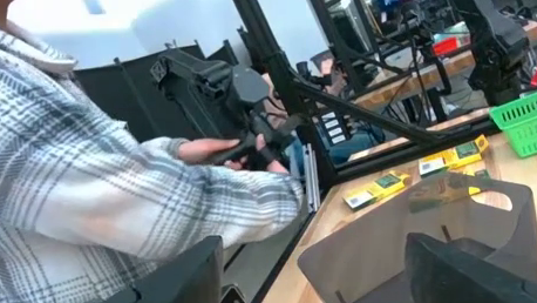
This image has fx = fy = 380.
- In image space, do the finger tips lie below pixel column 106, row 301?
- No
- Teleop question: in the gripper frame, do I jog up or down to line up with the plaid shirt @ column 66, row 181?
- Down
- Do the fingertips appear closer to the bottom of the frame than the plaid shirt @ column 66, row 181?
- Yes
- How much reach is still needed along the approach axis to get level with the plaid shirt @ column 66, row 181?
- Approximately 24.6 cm
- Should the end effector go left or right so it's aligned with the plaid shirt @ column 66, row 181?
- Left
